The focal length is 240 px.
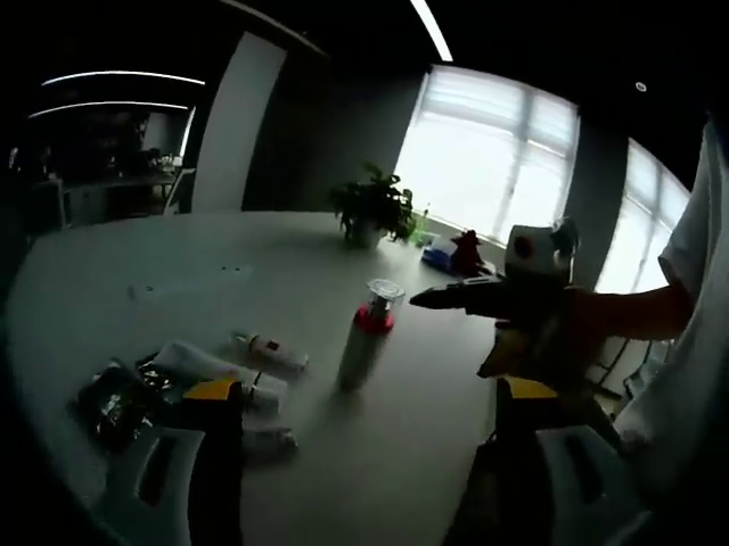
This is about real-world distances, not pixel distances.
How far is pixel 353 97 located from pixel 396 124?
756mm

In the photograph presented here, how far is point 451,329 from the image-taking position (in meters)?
0.56

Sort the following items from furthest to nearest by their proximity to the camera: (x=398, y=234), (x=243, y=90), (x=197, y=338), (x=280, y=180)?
(x=280, y=180) → (x=243, y=90) → (x=398, y=234) → (x=197, y=338)

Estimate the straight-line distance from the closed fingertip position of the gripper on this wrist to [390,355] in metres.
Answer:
0.30

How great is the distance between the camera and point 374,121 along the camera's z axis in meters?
2.38

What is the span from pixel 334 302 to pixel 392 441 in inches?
13.20

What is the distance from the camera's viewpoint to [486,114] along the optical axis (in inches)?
73.58

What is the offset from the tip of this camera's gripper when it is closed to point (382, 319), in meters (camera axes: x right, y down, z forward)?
(0.016, -0.002, 0.125)

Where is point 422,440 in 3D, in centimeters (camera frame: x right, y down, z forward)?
(6.7, 21.5, 24.8)

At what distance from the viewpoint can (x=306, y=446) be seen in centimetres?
20.6

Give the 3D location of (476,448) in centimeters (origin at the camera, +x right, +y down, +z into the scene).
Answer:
(14.7, 24.2, 23.9)

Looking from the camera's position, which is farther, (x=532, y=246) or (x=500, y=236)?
(x=500, y=236)

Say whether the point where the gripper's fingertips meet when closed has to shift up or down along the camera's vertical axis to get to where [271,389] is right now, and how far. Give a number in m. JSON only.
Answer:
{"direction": "down", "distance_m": 0.084}

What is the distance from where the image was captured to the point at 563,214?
1680 mm

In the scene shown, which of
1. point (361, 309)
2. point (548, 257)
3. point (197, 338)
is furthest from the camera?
point (197, 338)

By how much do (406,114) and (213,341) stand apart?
2734mm

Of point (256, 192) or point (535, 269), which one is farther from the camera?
point (256, 192)

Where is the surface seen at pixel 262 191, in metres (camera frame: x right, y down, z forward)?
(-1.608, -1.215, 3.233)

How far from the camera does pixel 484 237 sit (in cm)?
213.1

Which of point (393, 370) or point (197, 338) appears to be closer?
point (197, 338)

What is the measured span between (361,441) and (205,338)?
0.27 meters

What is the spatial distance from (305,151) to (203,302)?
3.01 m

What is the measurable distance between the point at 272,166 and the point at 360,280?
315.8 cm

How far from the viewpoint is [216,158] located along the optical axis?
6.809ft

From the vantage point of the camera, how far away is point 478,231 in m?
2.19

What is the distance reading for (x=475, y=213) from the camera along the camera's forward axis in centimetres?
217.6

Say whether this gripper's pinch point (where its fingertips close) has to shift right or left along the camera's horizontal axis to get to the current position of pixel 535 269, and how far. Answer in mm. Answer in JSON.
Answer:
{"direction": "right", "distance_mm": 171}
